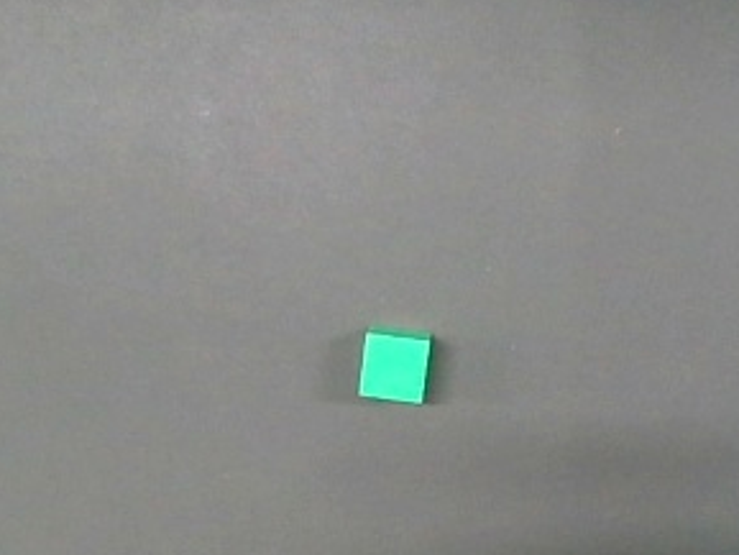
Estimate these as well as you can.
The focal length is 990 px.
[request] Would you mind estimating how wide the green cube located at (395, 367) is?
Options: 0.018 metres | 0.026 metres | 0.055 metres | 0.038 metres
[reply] 0.038 metres
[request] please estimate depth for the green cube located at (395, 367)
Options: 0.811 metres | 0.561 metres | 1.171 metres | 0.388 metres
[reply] 0.561 metres
